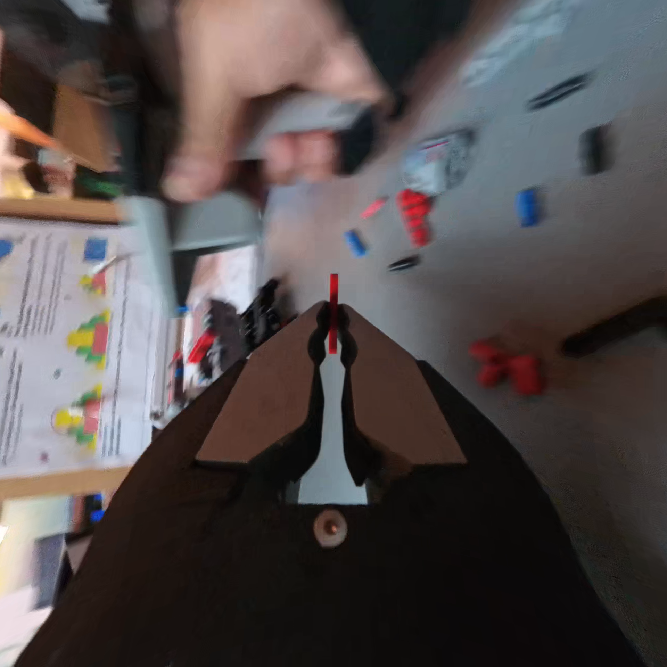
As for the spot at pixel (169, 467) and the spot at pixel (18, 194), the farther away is the spot at pixel (18, 194).
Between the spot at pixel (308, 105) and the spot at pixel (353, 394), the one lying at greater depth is the spot at pixel (308, 105).
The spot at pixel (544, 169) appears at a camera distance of 11.6 centimeters.
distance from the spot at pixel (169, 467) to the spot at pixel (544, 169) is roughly 16.8 centimeters
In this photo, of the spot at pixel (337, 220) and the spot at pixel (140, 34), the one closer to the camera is the spot at pixel (140, 34).
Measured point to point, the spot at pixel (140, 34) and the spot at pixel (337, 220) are 13.7 centimeters apart.
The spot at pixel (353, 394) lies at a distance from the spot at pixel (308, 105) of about 13.6 centimeters.
